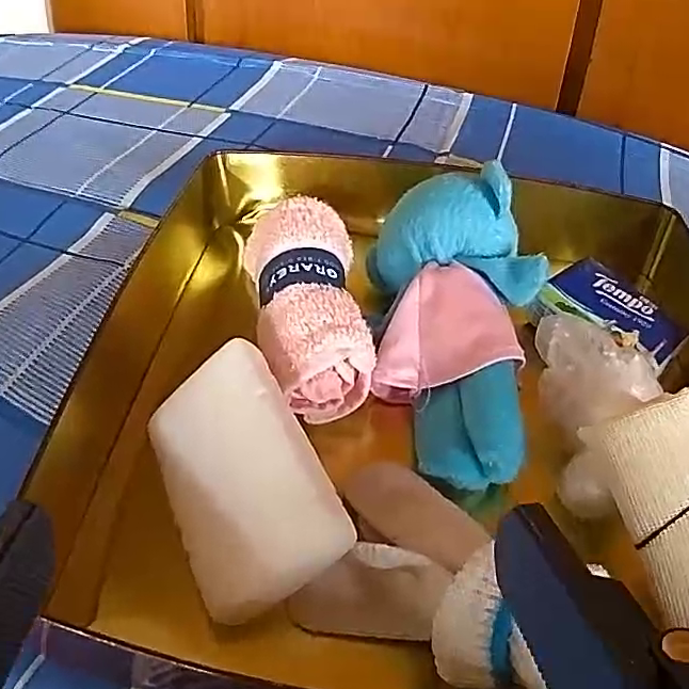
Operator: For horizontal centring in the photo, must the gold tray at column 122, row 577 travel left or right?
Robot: Right
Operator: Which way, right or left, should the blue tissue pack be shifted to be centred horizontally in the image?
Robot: Left
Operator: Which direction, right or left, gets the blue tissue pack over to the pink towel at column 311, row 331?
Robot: Left
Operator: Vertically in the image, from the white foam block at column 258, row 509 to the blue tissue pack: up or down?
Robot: Up
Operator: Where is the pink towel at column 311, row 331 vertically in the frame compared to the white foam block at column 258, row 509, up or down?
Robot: Up
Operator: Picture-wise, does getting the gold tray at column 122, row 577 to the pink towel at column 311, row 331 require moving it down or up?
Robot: Up
